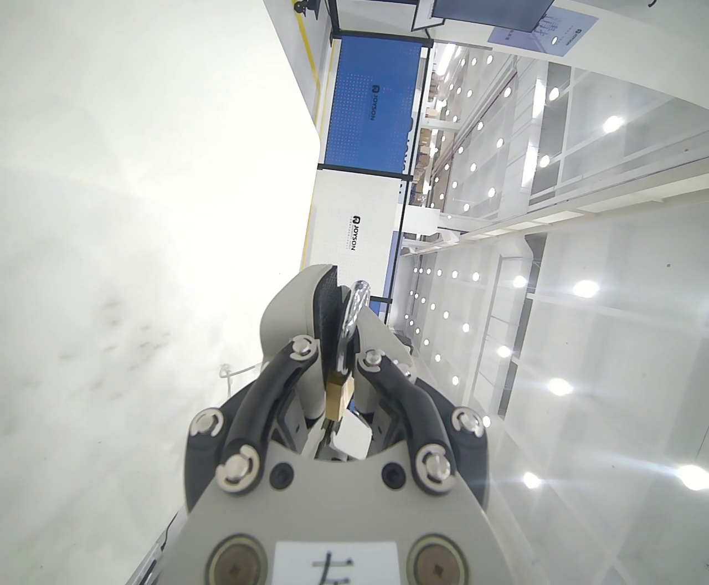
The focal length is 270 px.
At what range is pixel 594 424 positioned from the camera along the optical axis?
3.675 meters

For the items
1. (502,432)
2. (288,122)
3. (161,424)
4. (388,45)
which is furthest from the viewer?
(502,432)

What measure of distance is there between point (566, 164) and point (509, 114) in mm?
1880

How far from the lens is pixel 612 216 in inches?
160.04

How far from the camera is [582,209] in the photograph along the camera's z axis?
429.9 centimetres

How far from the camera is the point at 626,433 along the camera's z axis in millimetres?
3260

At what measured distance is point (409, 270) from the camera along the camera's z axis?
7.566 meters

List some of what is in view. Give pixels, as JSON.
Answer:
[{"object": "steel shackle", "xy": [354, 311]}]

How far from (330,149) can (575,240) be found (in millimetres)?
4620

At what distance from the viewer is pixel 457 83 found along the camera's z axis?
613.2 cm

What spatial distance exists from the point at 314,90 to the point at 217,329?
10.620 ft

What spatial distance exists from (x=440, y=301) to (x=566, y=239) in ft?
10.787

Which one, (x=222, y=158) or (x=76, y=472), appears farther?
(x=222, y=158)

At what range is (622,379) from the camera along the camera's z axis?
3.425 m

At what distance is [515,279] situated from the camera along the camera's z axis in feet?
18.029

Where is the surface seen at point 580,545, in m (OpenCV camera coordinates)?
(3.619, 3.874, 3.529)

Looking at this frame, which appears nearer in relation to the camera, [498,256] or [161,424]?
[161,424]

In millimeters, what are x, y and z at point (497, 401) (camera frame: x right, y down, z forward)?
(3281, 2327, 5558)
